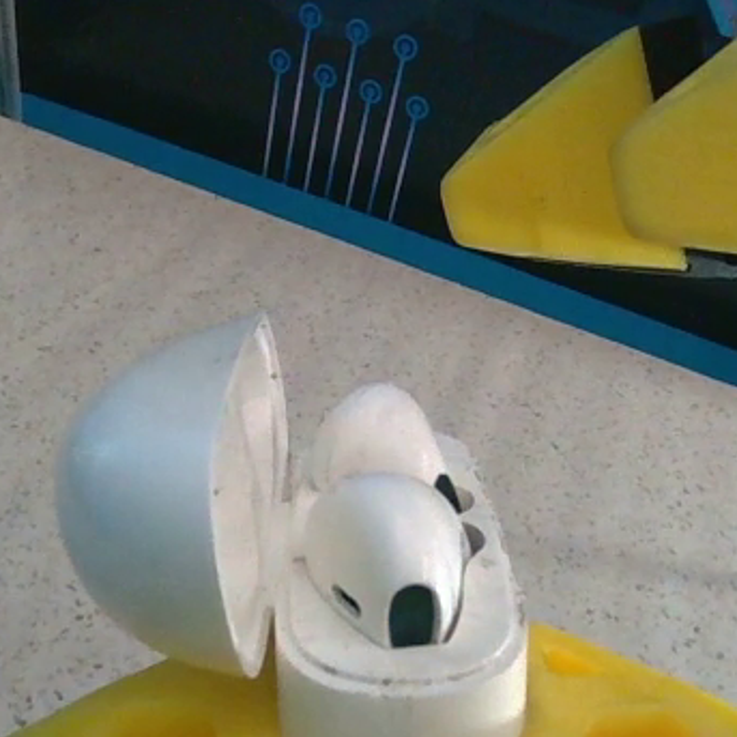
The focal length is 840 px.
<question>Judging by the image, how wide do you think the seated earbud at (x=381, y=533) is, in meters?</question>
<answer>0.013 meters.</answer>
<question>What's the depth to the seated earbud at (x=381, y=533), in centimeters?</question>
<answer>6.3 centimeters.</answer>
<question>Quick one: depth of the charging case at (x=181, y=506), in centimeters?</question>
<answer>5.9 centimeters.</answer>
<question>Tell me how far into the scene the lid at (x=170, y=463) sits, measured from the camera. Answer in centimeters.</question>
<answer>6.1 centimeters.</answer>
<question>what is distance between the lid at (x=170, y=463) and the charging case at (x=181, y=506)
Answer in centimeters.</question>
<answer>0.4 centimeters.</answer>
